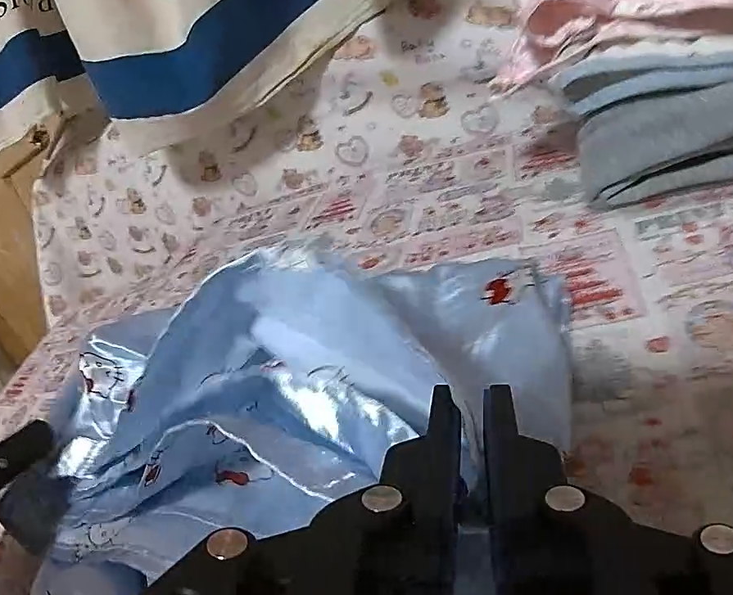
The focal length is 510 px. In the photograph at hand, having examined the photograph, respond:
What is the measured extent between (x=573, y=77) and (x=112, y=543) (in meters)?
0.315

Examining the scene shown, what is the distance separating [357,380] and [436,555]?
9.9 centimetres

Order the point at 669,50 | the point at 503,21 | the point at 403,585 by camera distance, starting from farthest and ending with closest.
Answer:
the point at 503,21, the point at 669,50, the point at 403,585

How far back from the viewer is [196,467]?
190 millimetres

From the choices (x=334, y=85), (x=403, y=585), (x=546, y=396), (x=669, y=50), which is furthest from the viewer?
(x=334, y=85)

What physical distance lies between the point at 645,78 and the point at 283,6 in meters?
0.319

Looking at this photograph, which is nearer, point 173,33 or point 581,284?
point 581,284

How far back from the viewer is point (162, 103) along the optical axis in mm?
413

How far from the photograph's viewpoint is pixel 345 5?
40.0cm

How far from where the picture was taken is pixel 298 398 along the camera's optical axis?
18.4 centimetres

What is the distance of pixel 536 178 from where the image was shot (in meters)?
0.334

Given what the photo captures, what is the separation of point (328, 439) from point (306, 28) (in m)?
0.382

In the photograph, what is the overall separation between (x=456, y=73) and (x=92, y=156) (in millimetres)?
467

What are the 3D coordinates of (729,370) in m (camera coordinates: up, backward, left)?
(-0.029, -0.147, -0.130)

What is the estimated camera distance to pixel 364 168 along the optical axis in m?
0.489

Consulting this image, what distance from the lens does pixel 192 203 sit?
22.65 inches

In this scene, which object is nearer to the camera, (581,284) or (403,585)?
(403,585)

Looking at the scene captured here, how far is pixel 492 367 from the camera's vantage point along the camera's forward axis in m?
0.160

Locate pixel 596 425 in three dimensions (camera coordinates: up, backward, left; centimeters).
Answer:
(-4.7, -16.1, -7.9)

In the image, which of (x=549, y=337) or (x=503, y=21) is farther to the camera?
(x=503, y=21)

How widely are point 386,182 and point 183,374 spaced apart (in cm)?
26.6

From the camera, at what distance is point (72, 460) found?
0.233 m

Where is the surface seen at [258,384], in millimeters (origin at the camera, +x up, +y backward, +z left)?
(-35, -203, 45)
